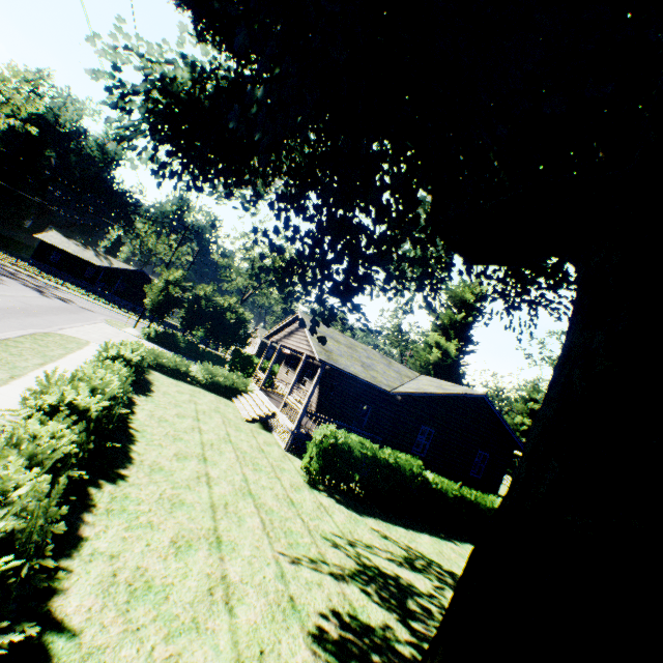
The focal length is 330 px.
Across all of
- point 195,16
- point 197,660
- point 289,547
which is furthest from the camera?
point 289,547

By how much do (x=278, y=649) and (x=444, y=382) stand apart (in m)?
18.9

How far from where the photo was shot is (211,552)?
6438mm

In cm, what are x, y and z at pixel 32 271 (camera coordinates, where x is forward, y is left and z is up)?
(4369, 3939, 785)

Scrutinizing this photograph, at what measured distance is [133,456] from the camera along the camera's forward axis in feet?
28.5

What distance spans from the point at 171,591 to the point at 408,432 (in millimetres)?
14628

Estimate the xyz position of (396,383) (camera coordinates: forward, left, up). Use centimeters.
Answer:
(1853, -362, -292)

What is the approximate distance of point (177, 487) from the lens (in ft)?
26.8

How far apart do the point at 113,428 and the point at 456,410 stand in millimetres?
16996

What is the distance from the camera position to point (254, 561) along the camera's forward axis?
6727mm

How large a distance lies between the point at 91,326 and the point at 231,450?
1832cm

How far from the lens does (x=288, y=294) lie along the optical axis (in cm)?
688

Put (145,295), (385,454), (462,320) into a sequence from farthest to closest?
(145,295) → (462,320) → (385,454)

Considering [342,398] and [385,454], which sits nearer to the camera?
[385,454]

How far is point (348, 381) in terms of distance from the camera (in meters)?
22.9

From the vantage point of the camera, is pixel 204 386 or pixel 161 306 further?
pixel 161 306

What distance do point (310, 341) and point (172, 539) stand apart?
11234 millimetres

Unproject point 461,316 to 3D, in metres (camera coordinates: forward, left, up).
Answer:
(34.44, -13.51, 1.56)

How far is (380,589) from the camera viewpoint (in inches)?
305

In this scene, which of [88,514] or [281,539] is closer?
[88,514]

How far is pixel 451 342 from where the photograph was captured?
34438mm

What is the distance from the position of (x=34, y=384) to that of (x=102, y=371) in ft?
8.48

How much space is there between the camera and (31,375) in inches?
417
